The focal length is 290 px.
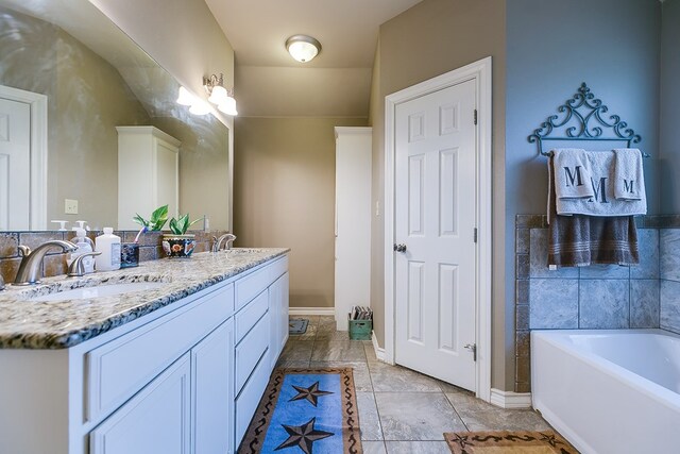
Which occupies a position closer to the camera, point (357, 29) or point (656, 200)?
point (656, 200)

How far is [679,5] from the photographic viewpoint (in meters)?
1.60

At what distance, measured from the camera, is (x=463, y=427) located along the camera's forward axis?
1.45 meters

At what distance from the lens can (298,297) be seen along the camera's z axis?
3.44 meters

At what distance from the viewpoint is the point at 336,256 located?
280 cm

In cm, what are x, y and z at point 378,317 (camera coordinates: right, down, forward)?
(31, 73, 233)

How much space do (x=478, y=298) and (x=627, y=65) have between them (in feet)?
5.21

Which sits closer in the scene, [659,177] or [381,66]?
[659,177]

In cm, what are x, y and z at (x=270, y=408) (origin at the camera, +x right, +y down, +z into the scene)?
(-39, 101, 160)

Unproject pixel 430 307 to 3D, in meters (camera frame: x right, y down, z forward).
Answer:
(0.61, 0.54, 1.94)

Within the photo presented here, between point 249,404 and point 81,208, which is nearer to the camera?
point 81,208

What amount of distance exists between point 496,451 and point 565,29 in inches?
88.2

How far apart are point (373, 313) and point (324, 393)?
94 centimetres

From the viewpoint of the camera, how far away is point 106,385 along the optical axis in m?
0.55

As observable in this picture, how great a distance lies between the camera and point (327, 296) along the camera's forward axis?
3.45 meters

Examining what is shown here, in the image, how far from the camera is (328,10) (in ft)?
7.00

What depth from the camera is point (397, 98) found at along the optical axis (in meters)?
2.09

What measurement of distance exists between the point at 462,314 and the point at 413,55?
178cm

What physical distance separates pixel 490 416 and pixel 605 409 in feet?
1.74

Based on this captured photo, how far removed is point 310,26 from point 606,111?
6.88 ft

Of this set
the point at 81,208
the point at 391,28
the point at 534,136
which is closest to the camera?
the point at 81,208

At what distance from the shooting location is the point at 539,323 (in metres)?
1.62

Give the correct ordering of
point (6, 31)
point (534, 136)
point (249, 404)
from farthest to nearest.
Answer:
1. point (534, 136)
2. point (249, 404)
3. point (6, 31)
